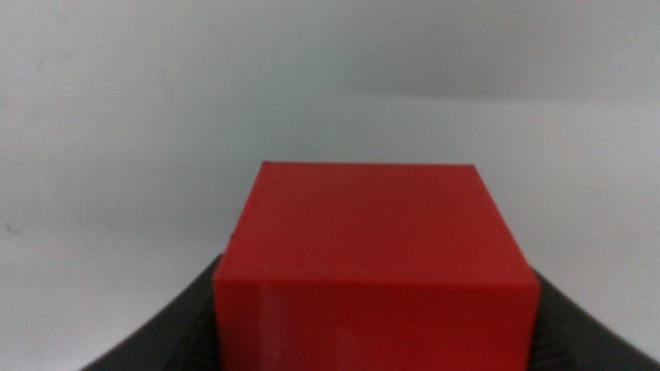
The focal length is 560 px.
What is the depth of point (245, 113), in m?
0.195
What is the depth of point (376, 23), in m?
0.184
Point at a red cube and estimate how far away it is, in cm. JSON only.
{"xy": [376, 284], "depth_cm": 9.4}
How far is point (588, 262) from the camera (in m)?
0.201
